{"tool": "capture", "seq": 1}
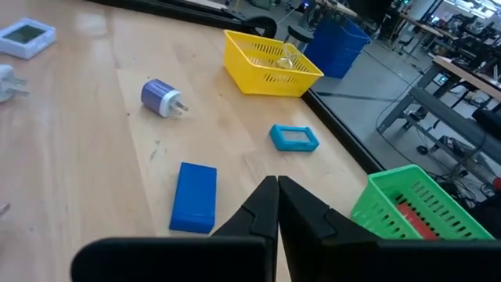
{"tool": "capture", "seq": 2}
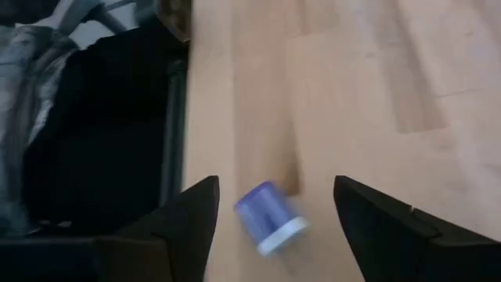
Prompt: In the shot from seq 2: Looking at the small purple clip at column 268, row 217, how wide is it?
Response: 0.03 metres

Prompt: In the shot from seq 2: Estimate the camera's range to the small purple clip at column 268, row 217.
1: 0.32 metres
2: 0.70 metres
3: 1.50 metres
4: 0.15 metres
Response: 4: 0.15 metres

